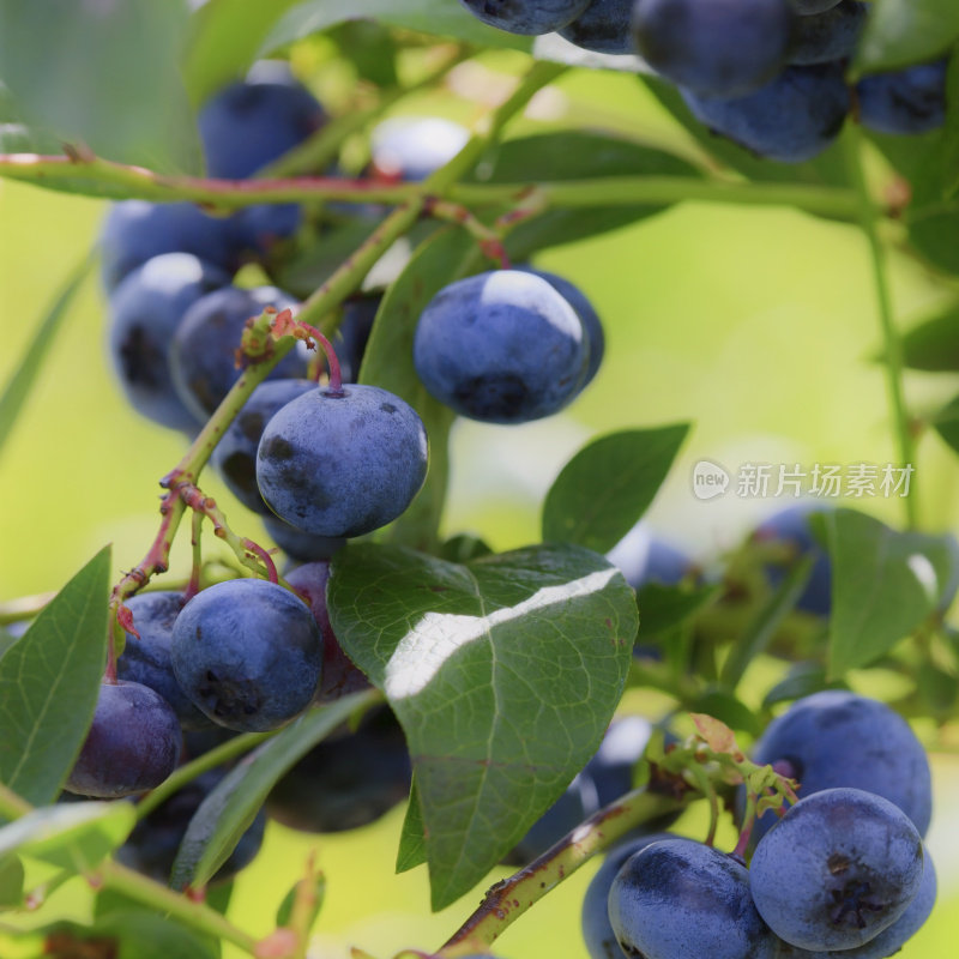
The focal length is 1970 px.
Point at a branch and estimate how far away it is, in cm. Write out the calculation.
Pixel: (559, 866)
Endpoints: (439, 952), (693, 794)
Size in the image = √((693 − 439)² + (952 − 794)²) = 299 px
Actual size ≈ 2.6 cm
Depth = focal length × actual size / size in the image = 1970 × 2.6 / 299 = 17.1 cm
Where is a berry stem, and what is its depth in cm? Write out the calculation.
Pixel: (882, 311)
Endpoints: (850, 124), (915, 526)
Size in the image = √((915 − 850)² + (526 − 124)²) = 407 px
Actual size ≈ 4.4 cm
Depth = focal length × actual size / size in the image = 1970 × 4.4 / 407 = 21.3 cm
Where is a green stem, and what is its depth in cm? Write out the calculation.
Pixel: (663, 194)
Endpoints: (451, 191), (854, 198)
Size in the image = √((854 − 451)² + (198 − 191)²) = 403 px
Actual size ≈ 4.3 cm
Depth = focal length × actual size / size in the image = 1970 × 4.3 / 403 = 21.0 cm
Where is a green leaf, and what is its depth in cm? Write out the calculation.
Pixel: (486, 681)
Endpoints: (478, 559), (496, 861)
Size in the image = √((496 − 478)² + (861 − 559)²) = 303 px
Actual size ≈ 2.5 cm
Depth = focal length × actual size / size in the image = 1970 × 2.5 / 303 = 16.3 cm
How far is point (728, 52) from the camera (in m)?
0.15
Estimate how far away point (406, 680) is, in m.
0.16
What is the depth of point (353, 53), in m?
0.26
